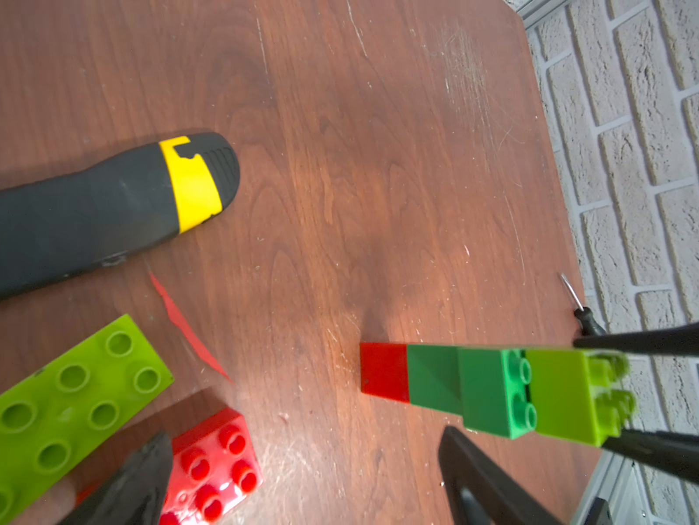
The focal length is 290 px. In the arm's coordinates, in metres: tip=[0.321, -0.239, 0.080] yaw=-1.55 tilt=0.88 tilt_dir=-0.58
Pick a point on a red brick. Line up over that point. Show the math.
Red brick: pixel (212, 459)
Spot straight below the gripper: (235, 403)
Offset right in the image ≈ -0.015 m
Offset up in the image ≈ -0.017 m
Image right, in the arm's axes = (cos(yaw), sin(yaw)) = (cos(-1.55), sin(-1.55)) = (0.021, -1.000)
Image up, in the arm's axes = (-sin(yaw), cos(yaw)) = (1.000, 0.021)
Move = offset right × image right + offset up × image up = -0.015 × (0.021, -1.000) + (-0.017) × (1.000, 0.021) = (-0.017, 0.015) m
Goal = tip + move = (0.321, -0.239) + (-0.017, 0.015) = (0.304, -0.224) m
Length of the move = √((-0.017)² + 0.015²) = 0.023 m
Lined up to begin with (within 0.02 m)? 0.023 ≥ 0.02, so no
